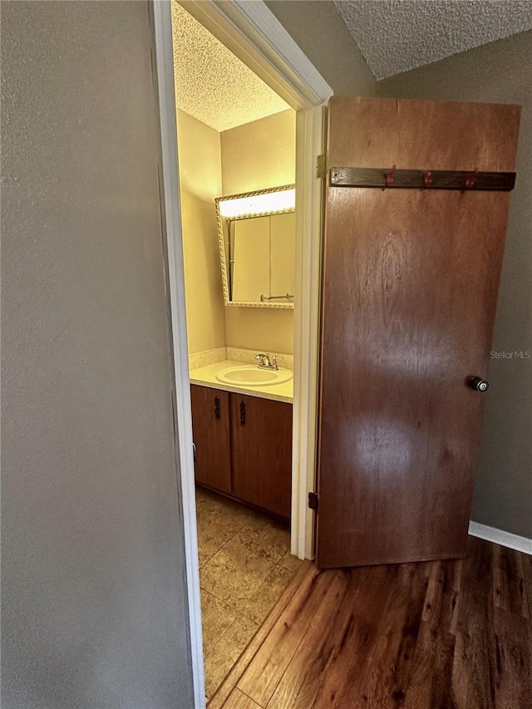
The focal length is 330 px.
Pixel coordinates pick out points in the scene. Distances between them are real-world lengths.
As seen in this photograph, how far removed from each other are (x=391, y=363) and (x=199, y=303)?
1367 millimetres

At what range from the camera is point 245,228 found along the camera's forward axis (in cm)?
221

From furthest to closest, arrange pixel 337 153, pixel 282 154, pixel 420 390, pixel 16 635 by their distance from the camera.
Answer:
pixel 282 154, pixel 420 390, pixel 337 153, pixel 16 635

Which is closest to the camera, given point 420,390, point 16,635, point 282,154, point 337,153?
point 16,635

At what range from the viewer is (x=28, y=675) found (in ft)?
1.80

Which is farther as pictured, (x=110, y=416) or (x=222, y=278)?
(x=222, y=278)

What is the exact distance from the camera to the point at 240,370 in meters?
2.20

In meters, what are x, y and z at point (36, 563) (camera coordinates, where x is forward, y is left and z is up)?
(0.54, 0.38, -0.35)

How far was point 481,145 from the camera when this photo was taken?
127 cm

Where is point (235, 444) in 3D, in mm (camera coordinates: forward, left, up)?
(1896, 176, -522)

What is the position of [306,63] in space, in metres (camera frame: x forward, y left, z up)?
(1.10, -0.14, 0.98)

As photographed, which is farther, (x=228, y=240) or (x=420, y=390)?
(x=228, y=240)

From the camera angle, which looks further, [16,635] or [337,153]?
[337,153]

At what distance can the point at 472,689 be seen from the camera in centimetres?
111

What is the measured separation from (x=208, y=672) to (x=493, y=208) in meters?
2.06

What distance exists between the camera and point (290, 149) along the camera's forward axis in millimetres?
2006

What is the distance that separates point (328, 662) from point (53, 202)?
64.3 inches

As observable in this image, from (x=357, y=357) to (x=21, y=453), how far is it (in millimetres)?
1188

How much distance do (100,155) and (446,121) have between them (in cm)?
131

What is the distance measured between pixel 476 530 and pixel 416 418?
35.8 inches

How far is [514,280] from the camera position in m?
1.55

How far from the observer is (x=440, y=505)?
160 centimetres

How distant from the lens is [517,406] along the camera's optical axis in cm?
162
